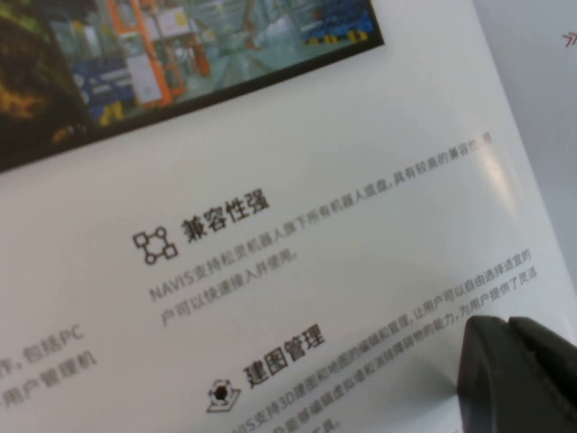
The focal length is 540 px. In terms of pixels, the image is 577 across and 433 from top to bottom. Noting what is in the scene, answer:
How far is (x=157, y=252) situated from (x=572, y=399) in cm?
7.2

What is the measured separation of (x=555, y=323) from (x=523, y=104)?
6.5cm

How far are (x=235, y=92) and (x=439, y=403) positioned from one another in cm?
8.0

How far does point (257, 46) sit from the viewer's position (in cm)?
11.1

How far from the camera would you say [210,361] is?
0.103m

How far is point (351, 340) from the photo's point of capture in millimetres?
113

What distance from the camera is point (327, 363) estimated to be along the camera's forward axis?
110 millimetres

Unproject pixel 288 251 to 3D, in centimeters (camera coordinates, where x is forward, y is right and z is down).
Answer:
(10.8, 0.1, 0.5)

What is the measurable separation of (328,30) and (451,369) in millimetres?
80

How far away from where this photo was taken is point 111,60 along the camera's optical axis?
10.0 centimetres

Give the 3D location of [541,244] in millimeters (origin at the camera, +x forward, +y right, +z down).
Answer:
(138, 65, 5)

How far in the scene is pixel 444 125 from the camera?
0.127 metres

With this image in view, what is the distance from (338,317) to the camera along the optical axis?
0.112 m

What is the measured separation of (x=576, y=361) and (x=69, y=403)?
0.085m

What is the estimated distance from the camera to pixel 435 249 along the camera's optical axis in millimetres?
125

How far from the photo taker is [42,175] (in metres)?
0.095

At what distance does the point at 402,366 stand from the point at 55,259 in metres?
0.074

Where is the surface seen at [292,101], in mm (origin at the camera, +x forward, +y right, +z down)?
(111, 1, -25)
